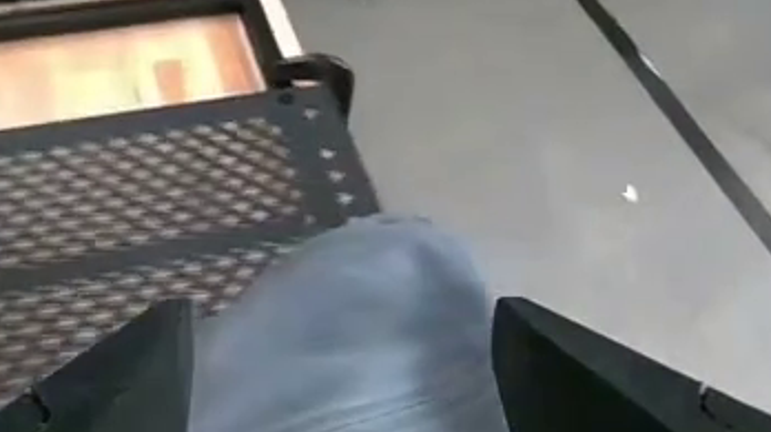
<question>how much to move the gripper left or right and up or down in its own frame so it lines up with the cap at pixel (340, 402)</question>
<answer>Right 0.008m, then down 0.099m</answer>
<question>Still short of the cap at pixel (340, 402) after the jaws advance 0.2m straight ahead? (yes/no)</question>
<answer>No</answer>
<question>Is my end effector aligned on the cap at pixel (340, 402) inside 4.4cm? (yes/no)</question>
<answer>No</answer>
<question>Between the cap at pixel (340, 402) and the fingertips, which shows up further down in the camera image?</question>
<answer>The cap at pixel (340, 402)</answer>
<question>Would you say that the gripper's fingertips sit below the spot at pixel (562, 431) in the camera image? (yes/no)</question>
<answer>No</answer>
